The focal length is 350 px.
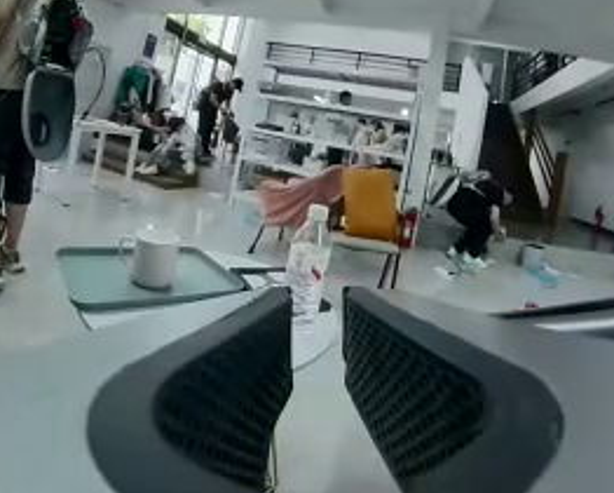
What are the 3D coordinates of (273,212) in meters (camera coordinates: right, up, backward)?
(-0.269, 0.261, -2.830)

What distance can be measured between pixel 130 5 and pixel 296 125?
344.7 centimetres

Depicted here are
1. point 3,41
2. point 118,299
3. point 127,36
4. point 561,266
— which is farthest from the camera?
point 127,36

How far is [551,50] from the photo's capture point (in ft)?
10.496

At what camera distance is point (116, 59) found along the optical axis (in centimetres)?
456.0

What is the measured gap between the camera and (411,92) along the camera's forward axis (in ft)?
12.261

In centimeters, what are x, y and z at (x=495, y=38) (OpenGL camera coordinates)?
(228.8, 230.0, -335.3)

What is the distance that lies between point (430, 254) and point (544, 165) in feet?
10.920

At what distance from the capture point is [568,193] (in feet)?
18.570

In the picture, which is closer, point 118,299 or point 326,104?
point 118,299

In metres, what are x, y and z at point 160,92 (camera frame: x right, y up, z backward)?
(-2.369, 2.295, -4.987)

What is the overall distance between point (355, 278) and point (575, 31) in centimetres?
384.9

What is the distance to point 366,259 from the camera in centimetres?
332.3

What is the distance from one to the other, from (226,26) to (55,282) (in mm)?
4592

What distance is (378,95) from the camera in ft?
12.582

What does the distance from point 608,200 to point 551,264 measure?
7.714ft

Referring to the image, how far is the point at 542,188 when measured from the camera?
546.8cm

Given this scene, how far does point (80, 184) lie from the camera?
11.468 ft

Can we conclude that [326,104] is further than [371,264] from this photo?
Yes

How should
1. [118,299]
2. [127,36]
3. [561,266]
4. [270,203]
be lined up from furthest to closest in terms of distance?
[127,36], [561,266], [270,203], [118,299]

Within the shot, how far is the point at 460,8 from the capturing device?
3199mm

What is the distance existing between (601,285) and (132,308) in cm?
449.0

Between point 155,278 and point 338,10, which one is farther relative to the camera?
point 338,10
